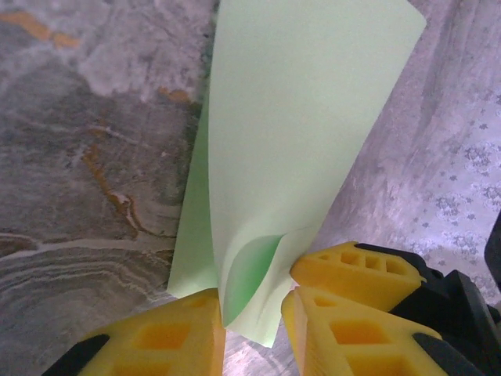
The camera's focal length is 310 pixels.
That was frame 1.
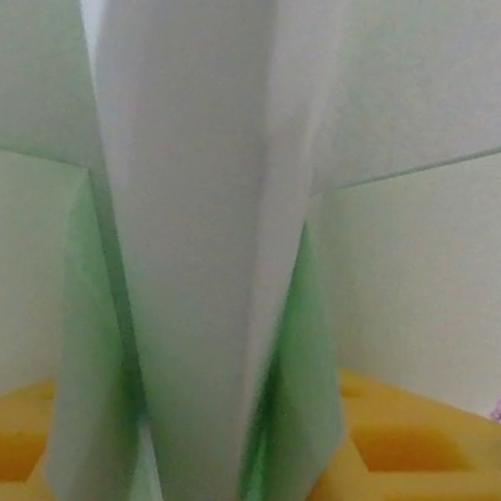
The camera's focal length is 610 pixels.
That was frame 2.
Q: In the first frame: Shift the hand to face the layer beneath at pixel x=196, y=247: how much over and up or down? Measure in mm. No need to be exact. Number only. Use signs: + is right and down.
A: [-19, -16]
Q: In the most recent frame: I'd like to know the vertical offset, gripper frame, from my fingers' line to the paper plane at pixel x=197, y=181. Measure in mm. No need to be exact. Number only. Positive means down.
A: -41
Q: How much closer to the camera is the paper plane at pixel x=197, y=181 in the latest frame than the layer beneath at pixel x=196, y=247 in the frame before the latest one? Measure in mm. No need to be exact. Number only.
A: 24
